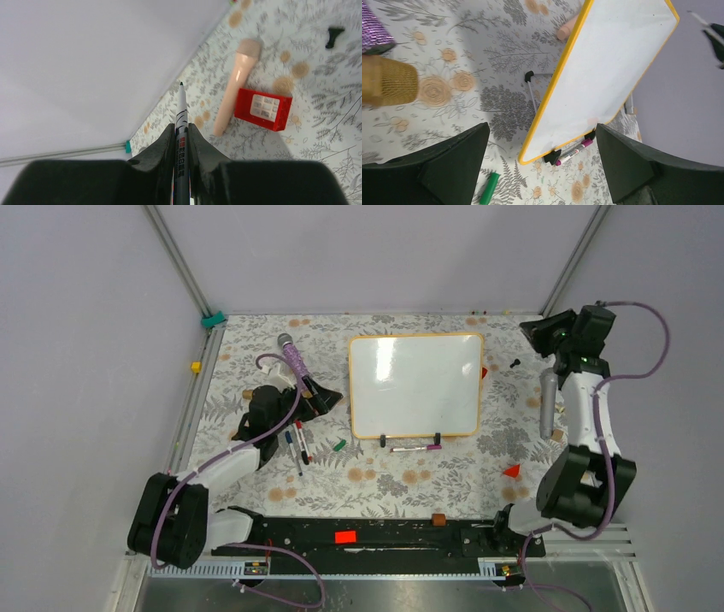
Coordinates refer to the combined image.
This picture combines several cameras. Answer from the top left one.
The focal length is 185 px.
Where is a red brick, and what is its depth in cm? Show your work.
Location: (263, 108)
Edges: (235, 104), (287, 115)
Size in the image = √((287 − 235)² + (115 − 104)²) = 53 px
Physical size ≈ 10.3 cm
Depth = focal length × physical size ÷ size in the image = 185 × 10.3 ÷ 53 = 36.0 cm
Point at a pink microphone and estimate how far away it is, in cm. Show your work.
Location: (237, 85)
Edges: (220, 136), (252, 38)
Size in the image = √((252 − 220)² + (136 − 38)²) = 103 px
Physical size ≈ 23.3 cm
Depth = focal length × physical size ÷ size in the image = 185 × 23.3 ÷ 103 = 41.8 cm
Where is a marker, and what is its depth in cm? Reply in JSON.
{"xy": [181, 106], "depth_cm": 15.4}
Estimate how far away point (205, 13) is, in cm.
46.3
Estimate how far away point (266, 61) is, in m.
0.377
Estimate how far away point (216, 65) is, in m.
0.493
